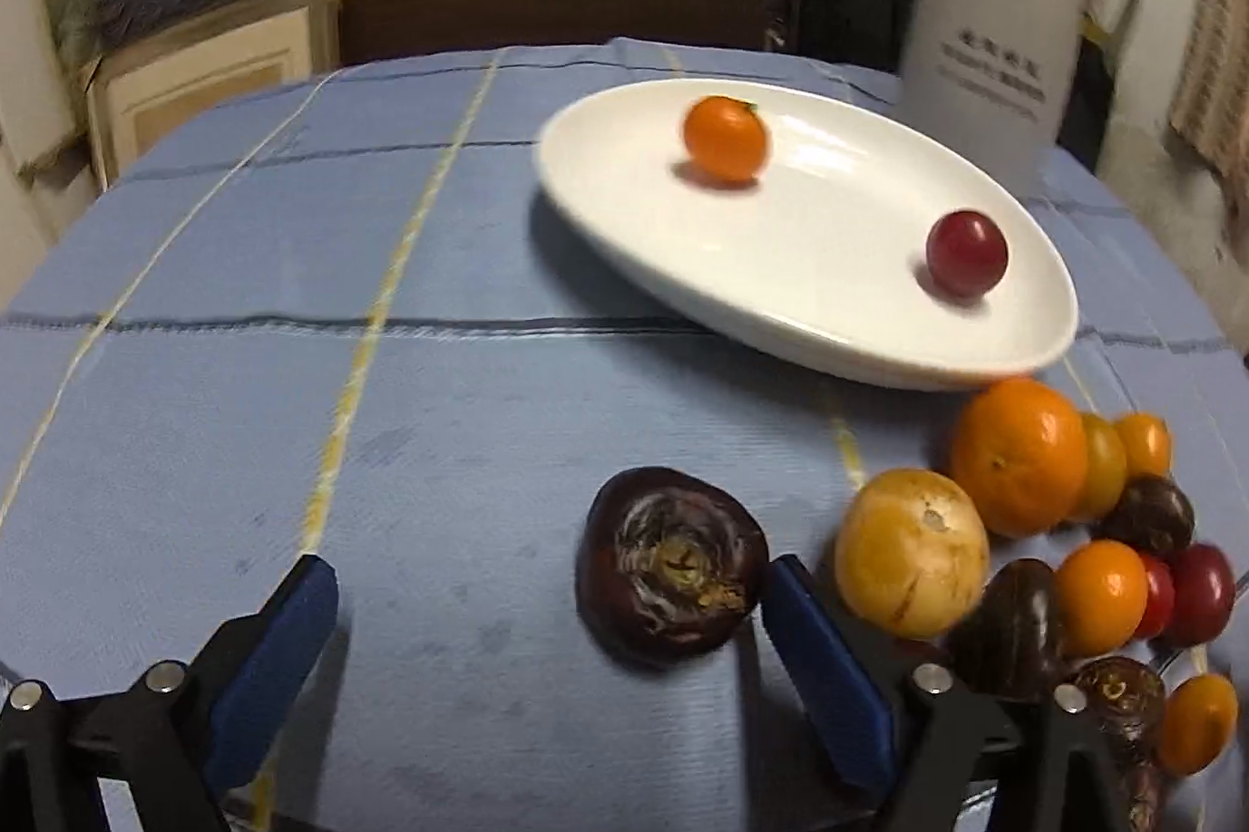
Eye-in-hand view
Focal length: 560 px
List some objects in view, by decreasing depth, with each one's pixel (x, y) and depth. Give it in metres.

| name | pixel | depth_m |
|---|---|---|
| white oval plate | [818, 264] | 0.209 |
| red grape | [967, 254] | 0.172 |
| dark brown mushroom | [669, 564] | 0.112 |
| yellow potato | [912, 552] | 0.100 |

